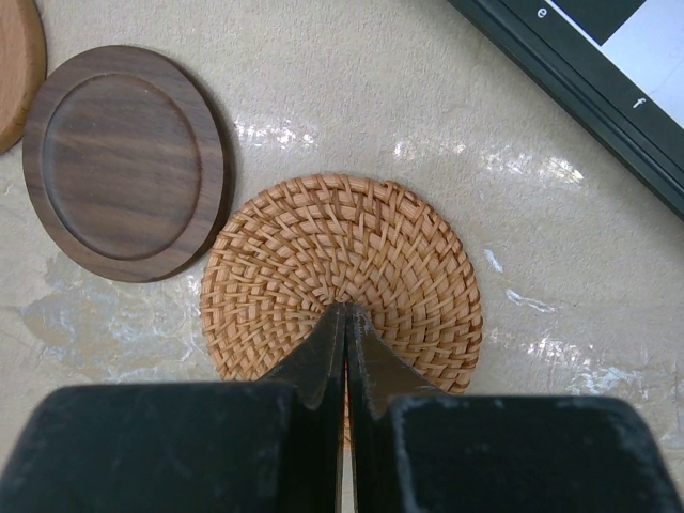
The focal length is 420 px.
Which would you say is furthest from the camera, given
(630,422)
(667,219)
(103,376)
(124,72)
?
(103,376)

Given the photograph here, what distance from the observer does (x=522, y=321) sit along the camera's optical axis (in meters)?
0.147

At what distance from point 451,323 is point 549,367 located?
0.039 meters

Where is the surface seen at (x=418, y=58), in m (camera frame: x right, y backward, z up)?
(0.023, -0.139, 0.068)

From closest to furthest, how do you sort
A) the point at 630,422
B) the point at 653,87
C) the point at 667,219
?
the point at 630,422 < the point at 653,87 < the point at 667,219

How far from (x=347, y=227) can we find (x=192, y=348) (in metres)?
0.086

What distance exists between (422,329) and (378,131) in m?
0.070

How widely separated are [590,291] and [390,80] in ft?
0.322

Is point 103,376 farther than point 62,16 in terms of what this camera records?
Yes

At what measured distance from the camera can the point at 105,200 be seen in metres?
0.165

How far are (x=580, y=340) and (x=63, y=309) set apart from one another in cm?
21.1

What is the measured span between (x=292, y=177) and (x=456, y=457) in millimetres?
135

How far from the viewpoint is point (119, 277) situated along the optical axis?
0.169 meters

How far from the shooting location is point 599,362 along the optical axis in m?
0.144

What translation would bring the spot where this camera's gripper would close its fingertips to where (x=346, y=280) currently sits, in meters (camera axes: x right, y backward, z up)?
(0.000, 0.000, 0.012)

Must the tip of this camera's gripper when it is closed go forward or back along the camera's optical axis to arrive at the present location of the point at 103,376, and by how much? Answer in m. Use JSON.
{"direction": "forward", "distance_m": 0.038}

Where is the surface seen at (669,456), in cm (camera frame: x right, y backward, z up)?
(11.2, -14.5, -6.8)

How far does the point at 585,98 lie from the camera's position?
0.372ft

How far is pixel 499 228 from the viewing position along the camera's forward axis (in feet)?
0.470

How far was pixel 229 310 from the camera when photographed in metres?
0.161

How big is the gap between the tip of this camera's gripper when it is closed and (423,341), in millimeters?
29

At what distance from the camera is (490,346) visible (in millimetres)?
151

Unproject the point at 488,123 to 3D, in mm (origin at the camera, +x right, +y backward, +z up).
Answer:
(46, -138, 46)

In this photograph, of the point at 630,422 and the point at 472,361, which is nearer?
the point at 630,422

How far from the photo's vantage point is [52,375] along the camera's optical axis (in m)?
0.193

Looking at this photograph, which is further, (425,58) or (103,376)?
(103,376)

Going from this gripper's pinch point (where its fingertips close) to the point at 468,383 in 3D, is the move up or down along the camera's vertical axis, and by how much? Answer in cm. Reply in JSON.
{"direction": "down", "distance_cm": 2.5}
